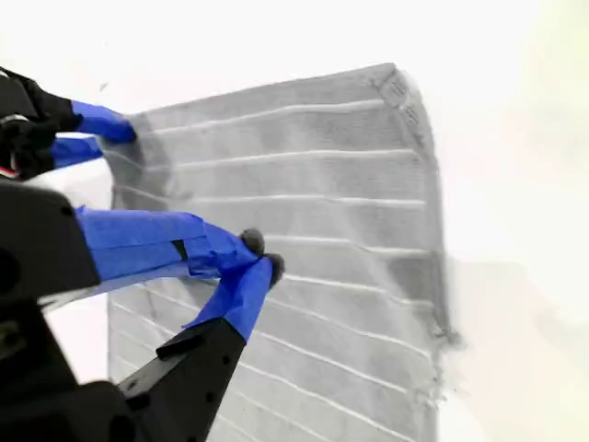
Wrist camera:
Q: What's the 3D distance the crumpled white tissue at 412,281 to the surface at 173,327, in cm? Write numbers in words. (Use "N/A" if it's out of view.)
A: N/A
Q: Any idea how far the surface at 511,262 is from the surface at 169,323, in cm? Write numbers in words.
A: twenty-five centimetres
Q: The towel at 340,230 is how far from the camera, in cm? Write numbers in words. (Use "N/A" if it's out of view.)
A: twenty-three centimetres
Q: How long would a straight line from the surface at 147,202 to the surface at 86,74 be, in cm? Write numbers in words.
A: fourteen centimetres
